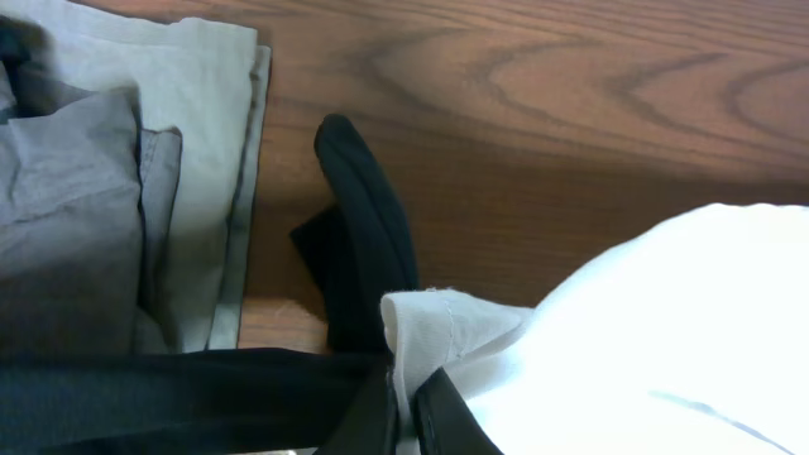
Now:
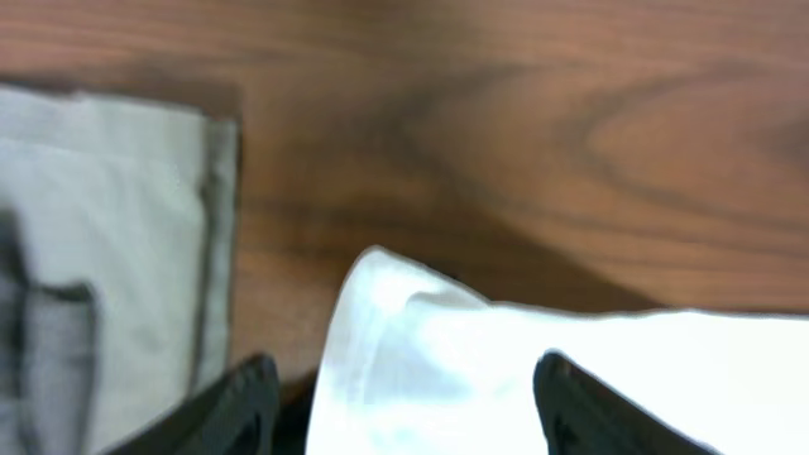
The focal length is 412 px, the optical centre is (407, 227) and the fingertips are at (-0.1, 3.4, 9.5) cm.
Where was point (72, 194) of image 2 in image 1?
[173, 75]
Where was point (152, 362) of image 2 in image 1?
[213, 175]
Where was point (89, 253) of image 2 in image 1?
[180, 110]
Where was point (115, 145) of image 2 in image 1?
[204, 46]
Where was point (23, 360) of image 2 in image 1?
[140, 165]
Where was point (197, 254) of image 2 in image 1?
[246, 112]
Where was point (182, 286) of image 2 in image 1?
[236, 131]
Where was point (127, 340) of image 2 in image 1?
[199, 161]
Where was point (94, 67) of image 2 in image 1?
[179, 12]
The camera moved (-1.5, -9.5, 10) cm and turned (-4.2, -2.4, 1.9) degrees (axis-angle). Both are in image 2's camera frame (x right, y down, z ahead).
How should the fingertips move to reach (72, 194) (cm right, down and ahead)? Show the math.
Same point in image 1: (173, 75)
Lens distortion: small
With the camera's turn undone = (173, 75) rotated by (4.2, 2.4, -1.9) degrees = (183, 51)
Disparity in y = 51 - 194 = -143 px
Pixels from centre = 51 - 227 = -176 px
Depth = (focal length * move down - pixels from centre * move ahead) / disparity = (412 * (-9.5) - (-176) * 10) / (-143) = (-3914 - (-1760)) / (-143) = -2154 / (-143) = 15.1 cm
Right of the camera: about -12.5 cm
Down from the camera: about -1.3 cm
Offset = (right, down, depth) - fingertips = (-12.5, -1.3, 15.1) - (-0.1, 3.4, 9.5) = (-12.4, -4.7, 5.6) cm
If I closed now, would that point be between the fingertips? no
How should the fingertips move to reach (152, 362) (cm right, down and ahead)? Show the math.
Same point in image 1: (213, 175)
Lens distortion: small
With the camera's turn undone = (213, 175) rotated by (4.2, 2.4, -1.9) degrees = (230, 151)
Disparity in y = 151 - 362 = -211 px
Pixels from centre = 151 - 227 = -76 px
Depth = (focal length * move down - pixels from centre * move ahead) / disparity = (412 * (-9.5) - (-76) * 10) / (-211) = (-3914 - (-760)) / (-211) = -3154 / (-211) = 14.9 cm
Right of the camera: about -9.4 cm
Down from the camera: about 4.9 cm
Offset = (right, down, depth) - fingertips = (-9.4, 4.9, 14.9) - (-0.1, 3.4, 9.5) = (-9.3, 1.5, 5.4) cm
If I closed now, would that point be between the fingertips? no
